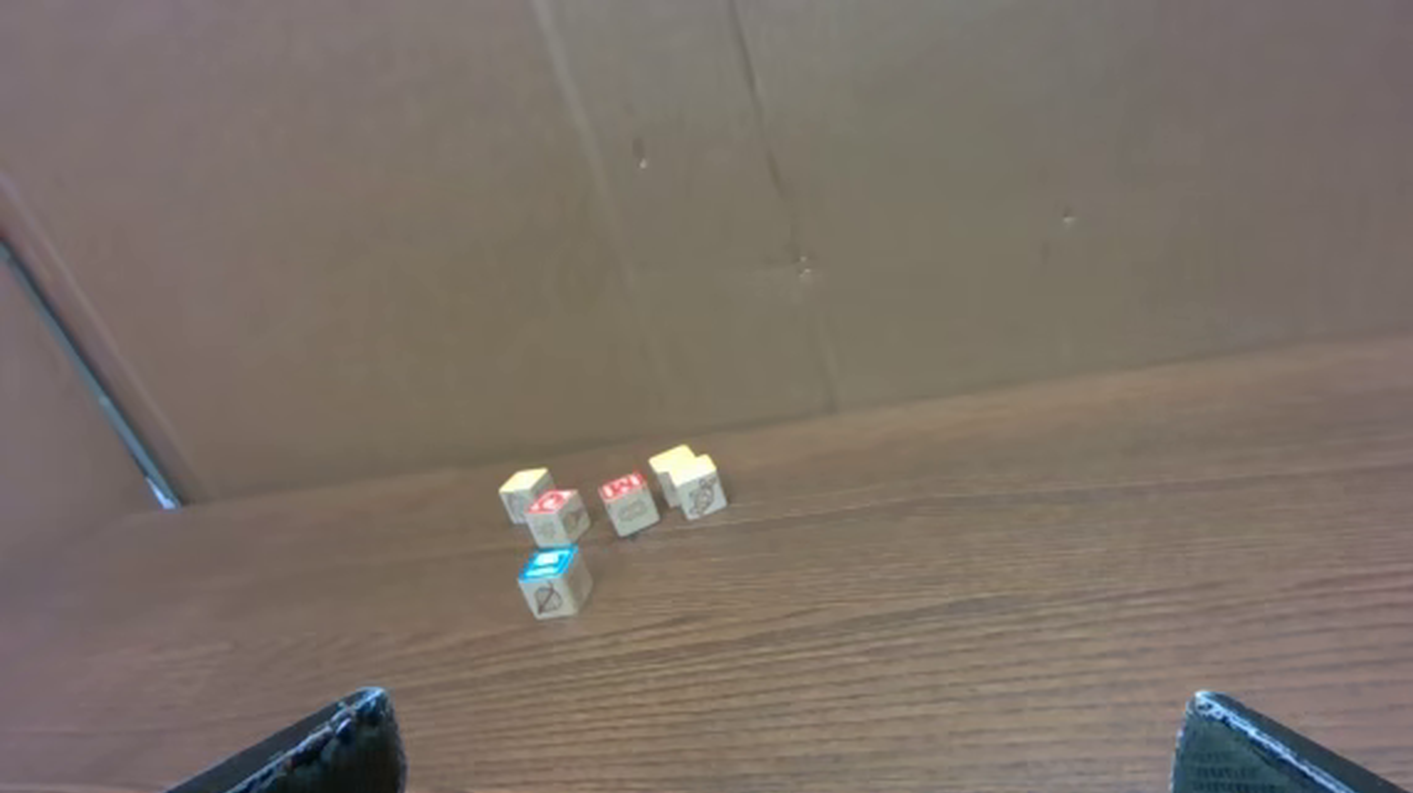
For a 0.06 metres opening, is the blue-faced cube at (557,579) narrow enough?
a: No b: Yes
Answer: b
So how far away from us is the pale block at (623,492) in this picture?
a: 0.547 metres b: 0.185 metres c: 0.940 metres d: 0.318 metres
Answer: a
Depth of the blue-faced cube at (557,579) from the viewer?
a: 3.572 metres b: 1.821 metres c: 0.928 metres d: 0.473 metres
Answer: d
